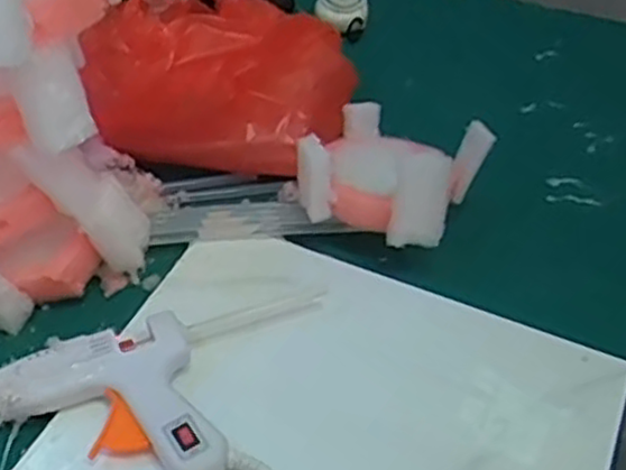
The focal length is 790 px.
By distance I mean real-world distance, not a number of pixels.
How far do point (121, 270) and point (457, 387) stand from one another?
0.232 m

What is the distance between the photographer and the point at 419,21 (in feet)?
2.789

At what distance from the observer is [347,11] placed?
760mm

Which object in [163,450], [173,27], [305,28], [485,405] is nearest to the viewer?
[163,450]

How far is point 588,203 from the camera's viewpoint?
2.033 feet

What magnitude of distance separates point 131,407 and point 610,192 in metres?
0.400

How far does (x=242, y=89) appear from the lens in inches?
22.51

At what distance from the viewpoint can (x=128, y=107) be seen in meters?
0.552

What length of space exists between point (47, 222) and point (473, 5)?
20.37 inches

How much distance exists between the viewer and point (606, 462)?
45.3 centimetres

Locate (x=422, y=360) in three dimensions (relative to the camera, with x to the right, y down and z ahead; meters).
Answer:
(0.067, 0.079, 0.486)

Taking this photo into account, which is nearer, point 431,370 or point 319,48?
point 431,370

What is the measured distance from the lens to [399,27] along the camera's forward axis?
86.9 centimetres

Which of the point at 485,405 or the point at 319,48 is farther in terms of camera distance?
the point at 319,48

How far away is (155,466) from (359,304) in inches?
6.58

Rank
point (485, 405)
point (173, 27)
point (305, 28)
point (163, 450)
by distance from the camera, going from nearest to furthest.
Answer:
point (163, 450), point (485, 405), point (173, 27), point (305, 28)

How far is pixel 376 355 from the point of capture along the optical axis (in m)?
0.484

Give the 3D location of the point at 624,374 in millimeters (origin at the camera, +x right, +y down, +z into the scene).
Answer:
(192, 88, 493)

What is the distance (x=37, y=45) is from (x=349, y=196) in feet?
0.721

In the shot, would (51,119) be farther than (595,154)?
No

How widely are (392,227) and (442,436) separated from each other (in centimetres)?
14.3

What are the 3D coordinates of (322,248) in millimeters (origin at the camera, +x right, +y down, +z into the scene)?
(6, 11, 553)

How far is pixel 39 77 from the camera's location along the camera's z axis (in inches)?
15.92
